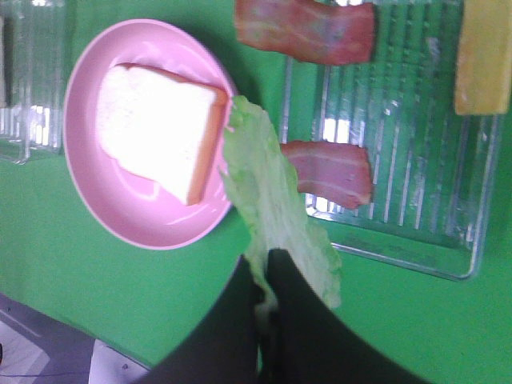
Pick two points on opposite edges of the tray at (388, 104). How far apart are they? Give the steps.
Physical span ≈ 15.8 cm
Opposite edges: (281, 123), (498, 143)
Apparent span = sqrt((498 - 281)^2 + (143 - 123)^2) = 218 px
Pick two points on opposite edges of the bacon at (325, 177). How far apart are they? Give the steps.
Physical span ≈ 4.5 cm
Opposite edges: (325, 198), (327, 142)
Apparent span = sqrt((327 - 325)^2 + (198 - 142)^2) = 56 px
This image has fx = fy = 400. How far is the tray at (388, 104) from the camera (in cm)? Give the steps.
Depth = focal length * physical span / apparent span = 400 * 15.8 / 218 = 29.0 cm
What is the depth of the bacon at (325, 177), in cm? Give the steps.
Depth = focal length * physical span / apparent span = 400 * 4.5 / 56 = 32.1 cm
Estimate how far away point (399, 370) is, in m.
0.063
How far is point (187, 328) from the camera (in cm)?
40.8
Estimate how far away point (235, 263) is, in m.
0.375
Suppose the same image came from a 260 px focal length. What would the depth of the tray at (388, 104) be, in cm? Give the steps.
Depth = focal length * physical span / apparent span = 260 * 15.8 / 218 = 18.8 cm
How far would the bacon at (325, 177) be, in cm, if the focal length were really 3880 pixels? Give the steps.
Depth = focal length * physical span / apparent span = 3880 * 4.5 / 56 = 311.8 cm
